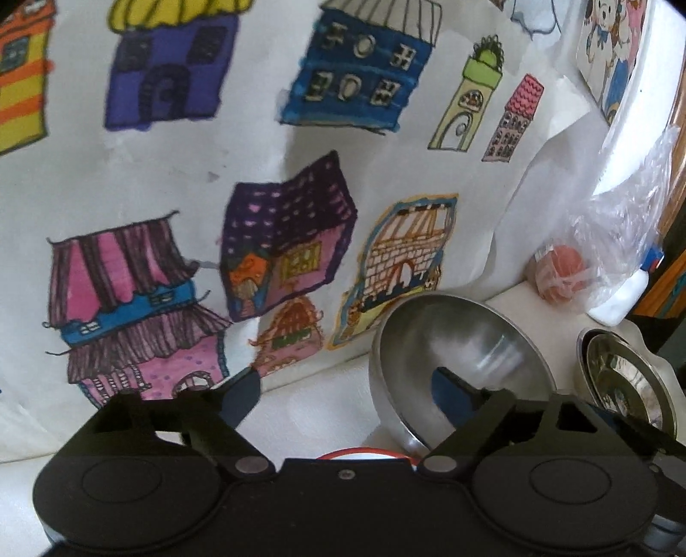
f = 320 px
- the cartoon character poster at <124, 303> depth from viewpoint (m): 0.09
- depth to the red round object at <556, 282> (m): 0.32
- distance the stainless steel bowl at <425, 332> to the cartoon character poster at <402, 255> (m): 0.05
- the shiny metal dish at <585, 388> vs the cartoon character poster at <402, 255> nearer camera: cartoon character poster
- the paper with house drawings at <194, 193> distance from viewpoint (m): 0.09
